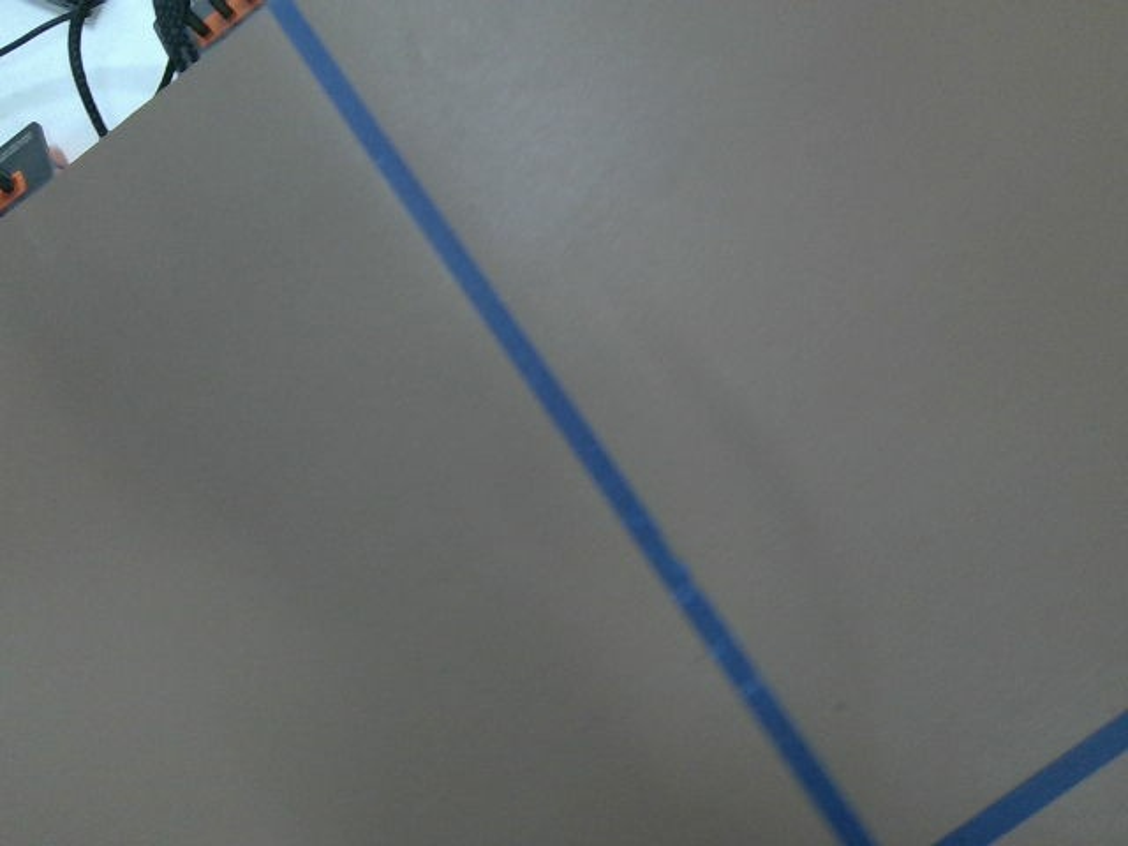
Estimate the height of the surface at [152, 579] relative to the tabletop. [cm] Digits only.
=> 0.0
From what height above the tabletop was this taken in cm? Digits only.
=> 29.9
